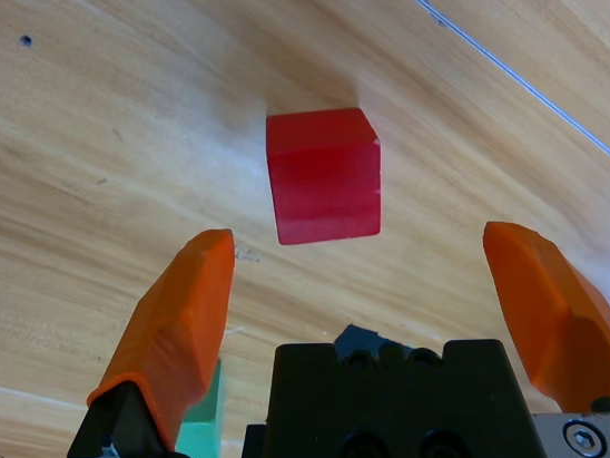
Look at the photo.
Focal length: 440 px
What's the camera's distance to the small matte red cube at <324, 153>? Approximately 6.0 inches.
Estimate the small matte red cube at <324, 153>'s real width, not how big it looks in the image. Approximately 1.5 inches.
